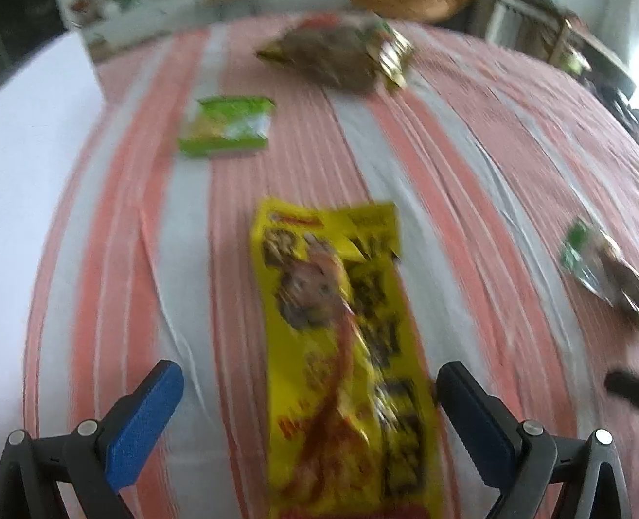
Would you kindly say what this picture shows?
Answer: It shows a robot gripper's two fingers in front of a yellow packet with a cartoon character on it, lying on a striped cloth with a few other wrapped items.
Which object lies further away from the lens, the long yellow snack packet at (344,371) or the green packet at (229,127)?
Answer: The green packet
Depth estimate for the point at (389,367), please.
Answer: 105 millimeters
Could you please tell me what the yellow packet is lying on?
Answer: A striped cloth.
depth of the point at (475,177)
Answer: 173 millimeters
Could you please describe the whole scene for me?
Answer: A surface covered with a red, pink and white striped cloth holds a large yellow packet in the middle, a small green packet, and shiny wrapped items towards the back and right. Two dark gripper fingers, one with a blue pad, reach in from the bottom of the view. There is a plain white surface on the left, and the background is blurry.
